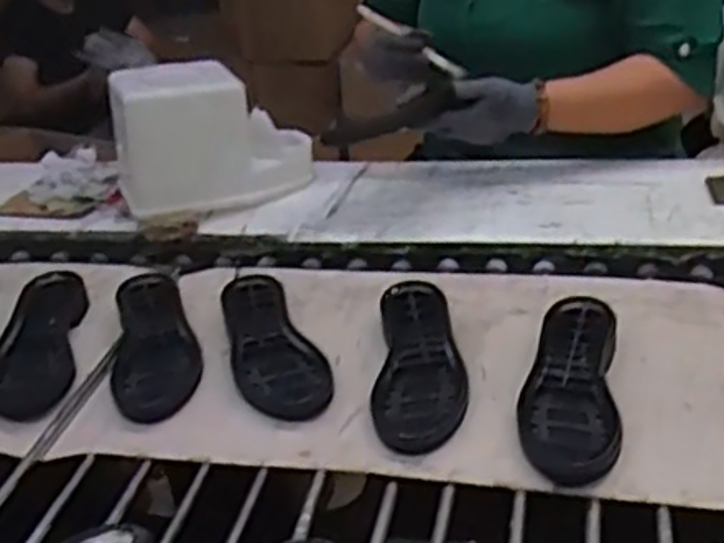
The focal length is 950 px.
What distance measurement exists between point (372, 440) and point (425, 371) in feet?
0.34

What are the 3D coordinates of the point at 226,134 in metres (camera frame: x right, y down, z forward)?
(-0.178, -0.181, 1.268)

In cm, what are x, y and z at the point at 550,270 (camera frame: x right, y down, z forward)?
(22.3, -0.1, 112.0)

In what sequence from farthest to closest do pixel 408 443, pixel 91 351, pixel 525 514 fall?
pixel 91 351 → pixel 408 443 → pixel 525 514

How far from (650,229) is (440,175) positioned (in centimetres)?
33.2

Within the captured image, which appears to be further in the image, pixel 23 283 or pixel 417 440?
pixel 23 283

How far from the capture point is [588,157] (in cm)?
136.0

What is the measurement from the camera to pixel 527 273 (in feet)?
3.66

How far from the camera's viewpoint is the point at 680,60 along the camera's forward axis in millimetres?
1224

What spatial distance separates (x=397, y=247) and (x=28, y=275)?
457mm

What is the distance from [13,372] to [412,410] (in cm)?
43.7

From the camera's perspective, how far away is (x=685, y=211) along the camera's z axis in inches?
45.04

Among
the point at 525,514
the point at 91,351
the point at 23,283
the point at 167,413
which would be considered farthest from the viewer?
the point at 23,283

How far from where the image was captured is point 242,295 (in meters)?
1.08

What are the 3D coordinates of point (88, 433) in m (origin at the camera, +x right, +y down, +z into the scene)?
(-0.268, 0.159, 0.948)

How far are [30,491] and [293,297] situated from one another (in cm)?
35.6

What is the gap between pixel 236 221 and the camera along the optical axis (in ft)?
4.16

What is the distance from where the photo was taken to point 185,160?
4.134 feet

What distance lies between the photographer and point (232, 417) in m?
0.93

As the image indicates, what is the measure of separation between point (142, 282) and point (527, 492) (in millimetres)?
565

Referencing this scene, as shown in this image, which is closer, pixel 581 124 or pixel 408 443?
pixel 408 443

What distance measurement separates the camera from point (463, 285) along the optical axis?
1.11 metres

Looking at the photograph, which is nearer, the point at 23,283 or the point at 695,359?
the point at 695,359
